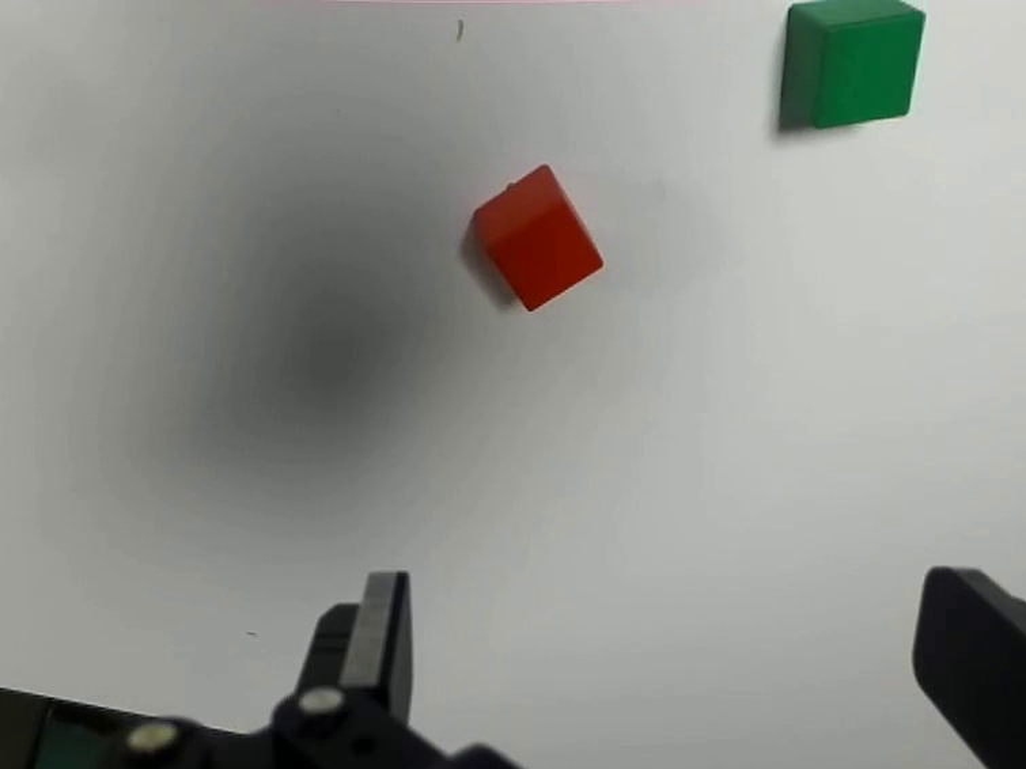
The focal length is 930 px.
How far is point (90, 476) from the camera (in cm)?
62.7
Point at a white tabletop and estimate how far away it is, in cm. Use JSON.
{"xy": [775, 408], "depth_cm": 64.9}
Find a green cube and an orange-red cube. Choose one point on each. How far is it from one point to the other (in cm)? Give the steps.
Green cube: at (856, 63), depth ≈ 46.2 cm
Orange-red cube: at (540, 241), depth ≈ 50.0 cm
Difference in the image plane ≈ 17.3 cm
Depth difference = 50.0 - 46.2 = 3.8 cm
Straight-line distance = √(difference in the image plane² + depth difference²) = √(17.3² + 3.8²) = 17.7 cm
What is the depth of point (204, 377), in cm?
58.8
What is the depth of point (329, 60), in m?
0.482
